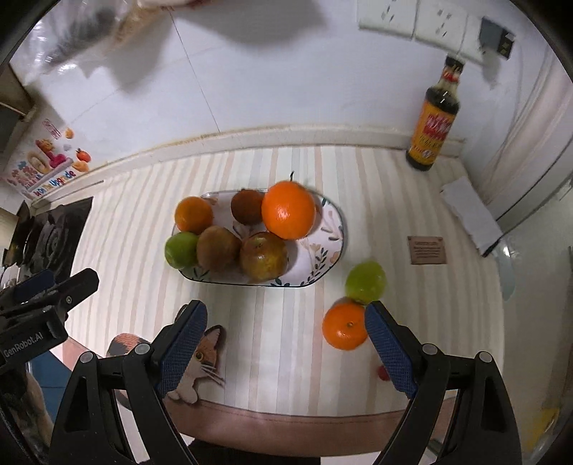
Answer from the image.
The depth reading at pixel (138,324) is 31.1 centimetres.
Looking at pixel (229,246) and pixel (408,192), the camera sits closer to pixel (229,246).
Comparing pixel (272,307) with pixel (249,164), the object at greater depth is pixel (249,164).
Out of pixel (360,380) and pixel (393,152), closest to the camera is pixel (360,380).
